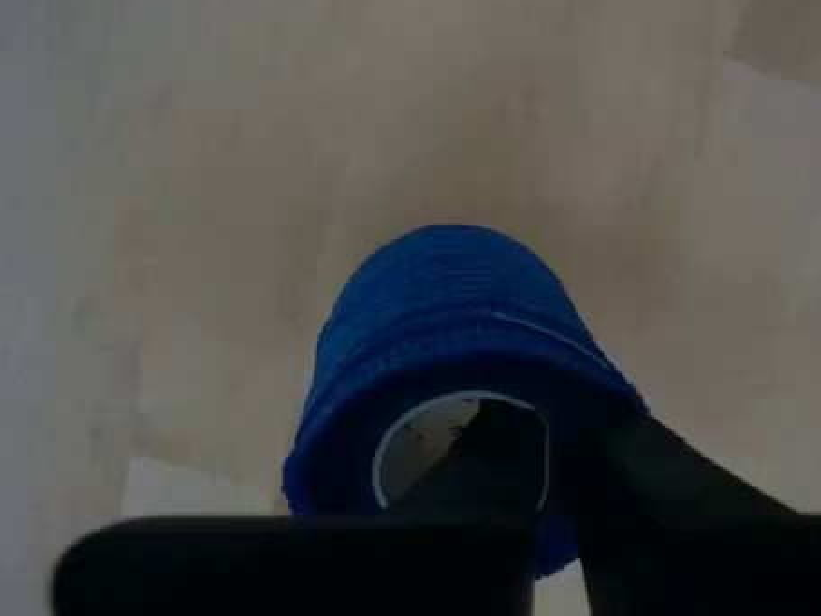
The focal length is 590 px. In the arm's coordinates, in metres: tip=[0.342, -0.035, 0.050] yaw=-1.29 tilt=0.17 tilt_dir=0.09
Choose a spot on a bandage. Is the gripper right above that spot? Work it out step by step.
Bandage: pixel (446, 372)
Where the gripper would land: (527, 330)
Offset right in the picture: about -0.018 m
Offset up in the picture: about 0.014 m (measured in the arm's xy plane; from this camera angle, the point appears below the landing spot)
Picture right, in the arm's axes = (cos(yaw), sin(yaw)) = (cos(-1.29), sin(-1.29)) = (0.277, -0.961)
Picture up, in the arm's axes = (-sin(yaw), cos(yaw)) = (0.961, 0.277)
Move = offset right * picture right + offset up * picture up = -0.018 * (0.277, -0.961) + 0.014 * (0.961, 0.277) = (0.008, 0.021) m
New position = tip + move = (0.342, -0.035) + (0.008, 0.021) = (0.350, -0.014) m
Length of the move = sqrt(0.008^2 + 0.021^2) = 0.022 m
Lined up (within 0.02 m)? 0.022 >= 0.02, so no
